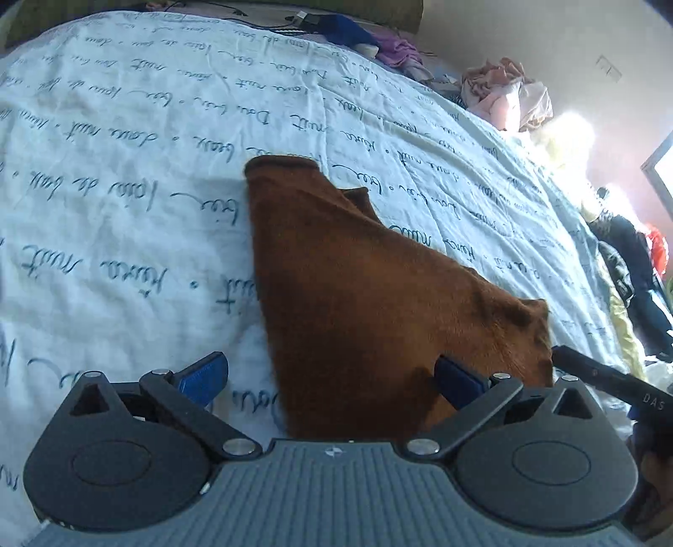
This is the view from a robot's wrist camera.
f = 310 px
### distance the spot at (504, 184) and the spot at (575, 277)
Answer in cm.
around 18.3 centimetres

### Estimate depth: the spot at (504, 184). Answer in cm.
around 42.6 centimetres

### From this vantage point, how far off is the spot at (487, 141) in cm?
around 47.2 centimetres

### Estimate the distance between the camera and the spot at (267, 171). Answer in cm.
around 21.3 centimetres

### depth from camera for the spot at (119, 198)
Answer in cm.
around 17.3 centimetres

